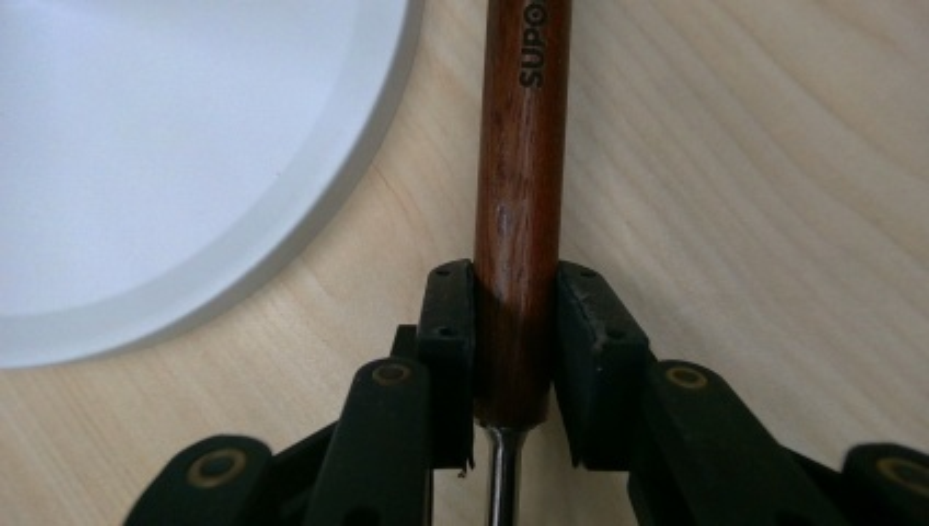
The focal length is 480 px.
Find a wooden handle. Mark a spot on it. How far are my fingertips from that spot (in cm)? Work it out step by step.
Where the fingertips would meet: pixel (501, 290), depth ~ 11.2 cm
Wooden handle: pixel (522, 207), depth ~ 8.3 cm
Ahead = object depth - fingertip depth = 8.3 - 11.2 = -2.9 cm
Right of the fingertips ~ 0.1 cm
Down from the fingertips ~ -1.6 cm
Distance = sqrt(ahead**2 + right**2 + down**2) = sqrt((-2.9)**2 + 0.1**2 + (-1.6)**2) = 3.3 cm
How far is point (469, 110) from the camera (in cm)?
12.4
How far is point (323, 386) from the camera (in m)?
0.123
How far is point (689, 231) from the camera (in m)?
0.120
